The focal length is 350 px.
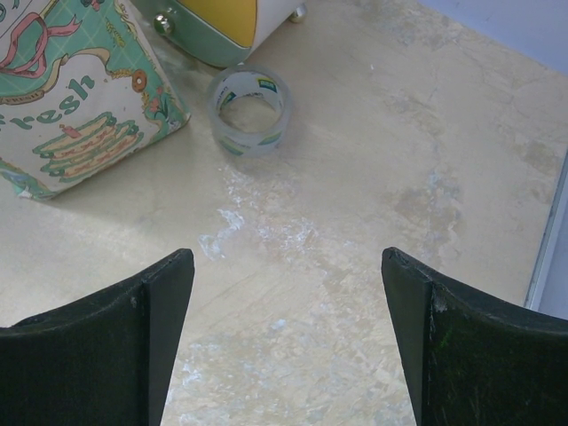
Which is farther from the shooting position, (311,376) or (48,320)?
(311,376)

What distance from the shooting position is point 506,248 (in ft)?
1.380

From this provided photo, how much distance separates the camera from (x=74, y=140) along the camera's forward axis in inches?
11.60

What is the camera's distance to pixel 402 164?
43.6 centimetres

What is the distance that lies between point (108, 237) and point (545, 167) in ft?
1.803

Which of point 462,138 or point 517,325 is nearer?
point 517,325

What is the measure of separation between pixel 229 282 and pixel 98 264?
14.0cm

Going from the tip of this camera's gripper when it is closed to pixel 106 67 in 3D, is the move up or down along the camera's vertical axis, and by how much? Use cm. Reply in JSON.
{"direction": "up", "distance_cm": 13.0}

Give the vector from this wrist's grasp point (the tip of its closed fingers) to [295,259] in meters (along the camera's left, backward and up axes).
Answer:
(-0.007, -0.241, -0.031)

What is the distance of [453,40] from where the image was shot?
0.498 metres

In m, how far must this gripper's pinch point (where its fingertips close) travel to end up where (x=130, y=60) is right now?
0.233

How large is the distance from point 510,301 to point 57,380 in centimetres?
46.1

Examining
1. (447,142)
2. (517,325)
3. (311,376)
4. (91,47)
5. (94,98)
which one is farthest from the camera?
(447,142)

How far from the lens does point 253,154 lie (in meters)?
0.410

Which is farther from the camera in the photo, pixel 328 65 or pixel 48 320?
pixel 328 65

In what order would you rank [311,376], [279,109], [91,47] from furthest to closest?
1. [279,109]
2. [311,376]
3. [91,47]

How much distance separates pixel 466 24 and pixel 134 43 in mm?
473

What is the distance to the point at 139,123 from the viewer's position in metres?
0.339

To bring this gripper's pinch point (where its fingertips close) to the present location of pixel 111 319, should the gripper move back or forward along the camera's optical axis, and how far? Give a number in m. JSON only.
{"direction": "back", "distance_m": 0.068}

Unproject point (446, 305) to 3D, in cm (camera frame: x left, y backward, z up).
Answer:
(-4.0, -8.9, -2.3)

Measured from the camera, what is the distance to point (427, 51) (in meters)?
0.487

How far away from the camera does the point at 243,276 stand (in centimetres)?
37.9

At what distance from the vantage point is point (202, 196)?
15.66 inches

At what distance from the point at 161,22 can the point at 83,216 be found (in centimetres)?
22.7

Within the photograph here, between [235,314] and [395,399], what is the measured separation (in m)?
0.190

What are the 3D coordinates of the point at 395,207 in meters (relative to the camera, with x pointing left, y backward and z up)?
(-0.127, -0.419, 0.013)

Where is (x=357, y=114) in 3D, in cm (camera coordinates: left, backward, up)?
(-8.7, -44.8, 13.2)
